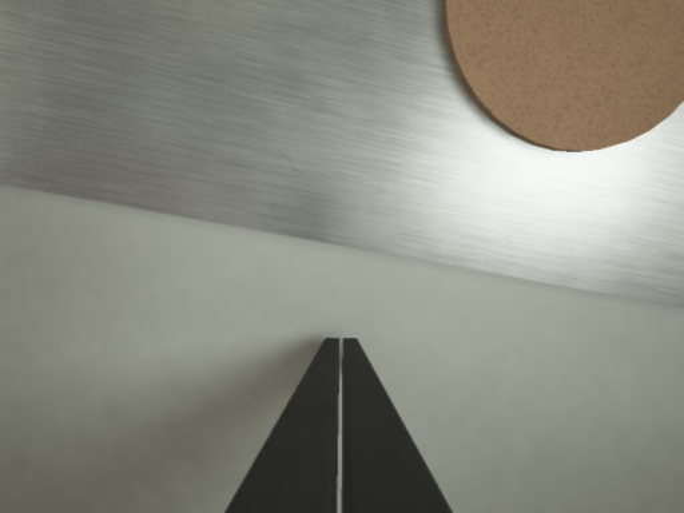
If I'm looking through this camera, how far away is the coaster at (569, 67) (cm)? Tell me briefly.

Its depth is about 13.4 cm.

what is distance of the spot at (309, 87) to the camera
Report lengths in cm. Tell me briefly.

The camera is 13.2 cm from the spot at (309, 87).

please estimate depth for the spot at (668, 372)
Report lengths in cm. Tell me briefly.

Close to 15.6 cm.

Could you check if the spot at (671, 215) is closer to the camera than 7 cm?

No.

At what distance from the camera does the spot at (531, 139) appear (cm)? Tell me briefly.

Close to 13.6 cm.

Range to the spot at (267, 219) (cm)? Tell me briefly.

It's 13.6 cm away.

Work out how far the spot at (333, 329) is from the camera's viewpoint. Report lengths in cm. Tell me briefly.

It's roughly 14.3 cm from the lens.

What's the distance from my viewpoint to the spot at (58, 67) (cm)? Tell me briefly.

About 12.5 cm from the camera.

